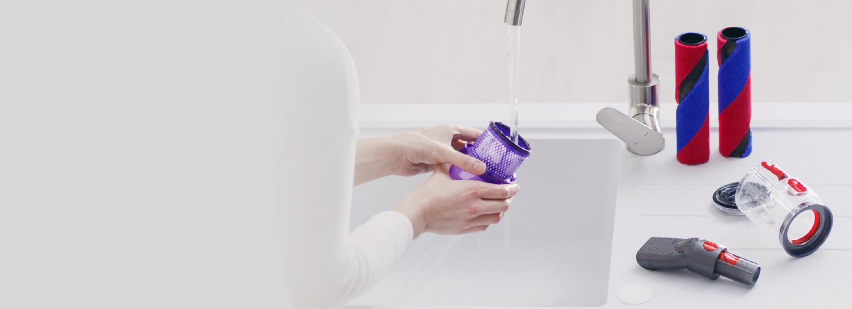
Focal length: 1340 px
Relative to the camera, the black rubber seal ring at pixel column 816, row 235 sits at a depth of 7 ft.
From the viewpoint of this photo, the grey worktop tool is 6 ft away.
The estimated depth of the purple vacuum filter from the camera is 7 ft.
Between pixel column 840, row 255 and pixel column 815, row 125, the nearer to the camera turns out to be pixel column 840, row 255.
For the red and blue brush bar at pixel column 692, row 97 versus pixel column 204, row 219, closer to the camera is pixel column 204, row 219.
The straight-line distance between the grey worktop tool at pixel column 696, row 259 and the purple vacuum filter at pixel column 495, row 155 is 1 ft.
